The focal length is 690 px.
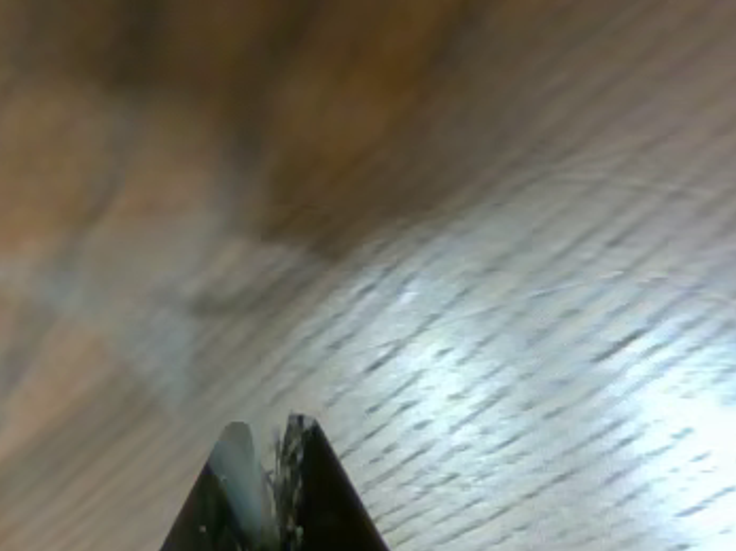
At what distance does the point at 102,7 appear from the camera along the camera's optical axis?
103mm

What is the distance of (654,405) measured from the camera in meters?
0.125

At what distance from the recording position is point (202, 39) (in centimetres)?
10.4

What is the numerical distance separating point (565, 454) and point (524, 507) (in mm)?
15

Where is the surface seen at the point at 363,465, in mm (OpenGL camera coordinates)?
(-1, -37, -138)

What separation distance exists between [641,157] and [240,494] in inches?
2.94

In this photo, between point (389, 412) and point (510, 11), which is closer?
point (510, 11)

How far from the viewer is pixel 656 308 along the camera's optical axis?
0.117m

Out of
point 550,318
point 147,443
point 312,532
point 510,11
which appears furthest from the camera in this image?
point 147,443

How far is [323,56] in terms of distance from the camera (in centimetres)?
10.4

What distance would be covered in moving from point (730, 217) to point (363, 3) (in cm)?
6.2

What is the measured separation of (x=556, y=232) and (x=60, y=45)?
8.6cm

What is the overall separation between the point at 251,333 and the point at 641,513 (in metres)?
0.078

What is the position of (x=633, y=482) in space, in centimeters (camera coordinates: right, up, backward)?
(4.6, -3.6, -13.3)

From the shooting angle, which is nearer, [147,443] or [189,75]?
[189,75]

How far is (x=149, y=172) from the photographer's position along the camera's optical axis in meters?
0.115

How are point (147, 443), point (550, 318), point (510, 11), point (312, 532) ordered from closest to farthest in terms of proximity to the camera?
1. point (312, 532)
2. point (510, 11)
3. point (550, 318)
4. point (147, 443)

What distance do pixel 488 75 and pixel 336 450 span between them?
2.98 inches

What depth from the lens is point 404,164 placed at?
0.110 meters

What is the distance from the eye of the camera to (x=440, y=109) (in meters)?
0.106

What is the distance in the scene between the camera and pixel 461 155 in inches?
4.29

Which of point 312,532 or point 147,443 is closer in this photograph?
point 312,532

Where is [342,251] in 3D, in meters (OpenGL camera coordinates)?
(-0.005, 0.004, -0.118)
